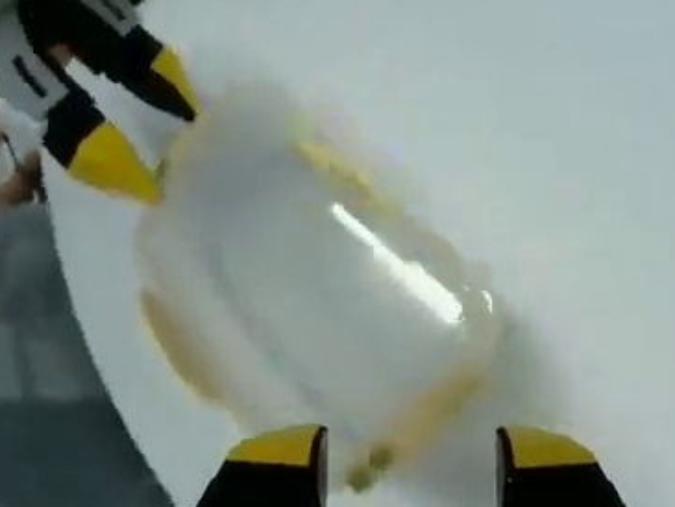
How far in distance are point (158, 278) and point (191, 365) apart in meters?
0.075

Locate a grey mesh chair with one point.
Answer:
(15,398)

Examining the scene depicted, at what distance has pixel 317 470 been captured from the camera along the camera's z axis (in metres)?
0.084

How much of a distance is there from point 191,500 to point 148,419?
0.235 ft

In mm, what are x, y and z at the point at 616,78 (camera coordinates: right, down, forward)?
(172, -113, 183)

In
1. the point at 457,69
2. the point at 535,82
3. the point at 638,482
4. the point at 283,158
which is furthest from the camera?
the point at 283,158

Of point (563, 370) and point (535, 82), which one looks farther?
point (535, 82)

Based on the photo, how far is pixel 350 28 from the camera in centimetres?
26.9

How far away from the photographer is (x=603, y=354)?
0.162 meters

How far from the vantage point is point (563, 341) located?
0.172m

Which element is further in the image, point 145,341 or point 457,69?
point 145,341

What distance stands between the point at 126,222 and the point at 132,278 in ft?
0.175

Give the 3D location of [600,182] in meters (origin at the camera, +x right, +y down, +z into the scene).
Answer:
(0.144, -0.040, 0.179)

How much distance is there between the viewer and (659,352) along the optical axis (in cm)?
14.8

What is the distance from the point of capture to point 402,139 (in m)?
0.231

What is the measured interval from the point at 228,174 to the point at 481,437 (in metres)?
0.240

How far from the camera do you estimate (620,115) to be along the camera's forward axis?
17.9 centimetres

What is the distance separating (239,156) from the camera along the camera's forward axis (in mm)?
279

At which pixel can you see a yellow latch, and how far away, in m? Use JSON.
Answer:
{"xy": [441, 406], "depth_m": 0.191}
